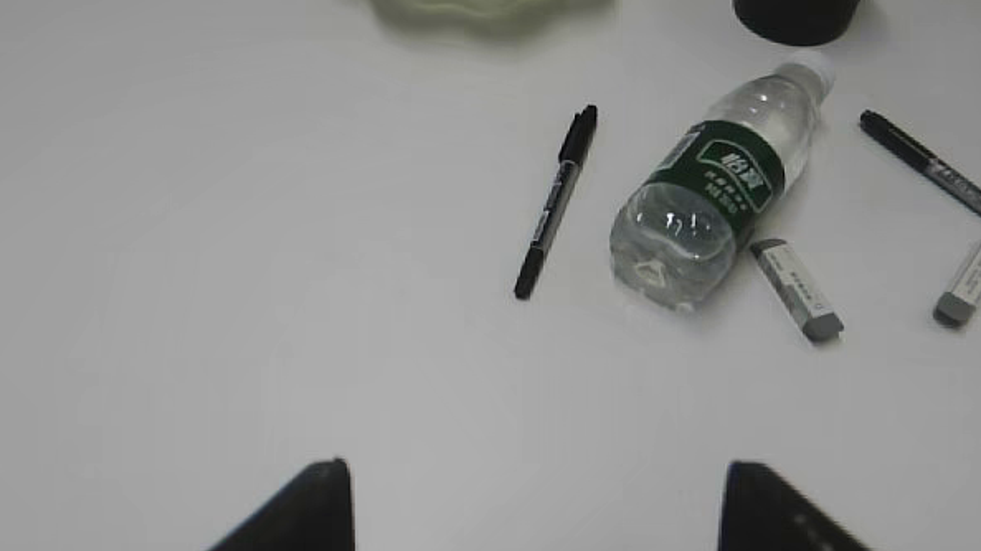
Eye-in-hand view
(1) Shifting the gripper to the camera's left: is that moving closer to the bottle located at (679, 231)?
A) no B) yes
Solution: A
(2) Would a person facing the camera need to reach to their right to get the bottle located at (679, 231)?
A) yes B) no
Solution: B
